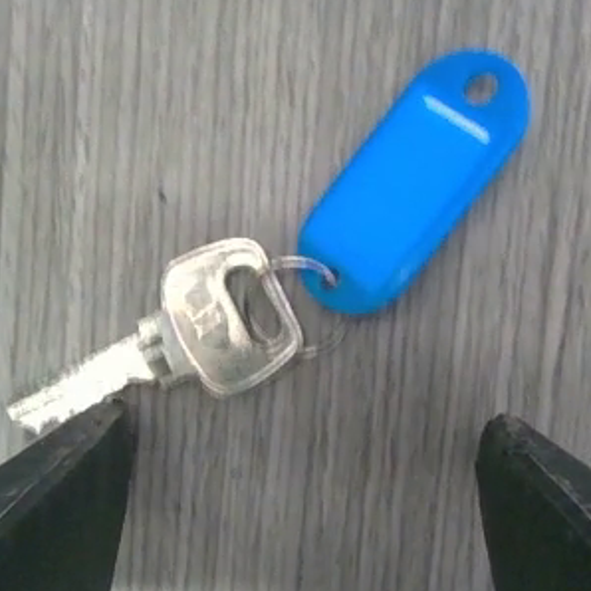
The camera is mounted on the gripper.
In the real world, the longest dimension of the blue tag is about 1.9 in.
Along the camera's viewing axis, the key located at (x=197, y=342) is 5.8 in out.
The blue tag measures 0.8 in across.
